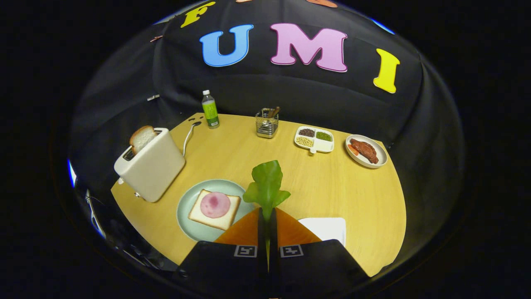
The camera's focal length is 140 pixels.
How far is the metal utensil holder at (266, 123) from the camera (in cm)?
56.6
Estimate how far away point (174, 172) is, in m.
0.366
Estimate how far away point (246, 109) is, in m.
0.745
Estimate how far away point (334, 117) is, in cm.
63.6
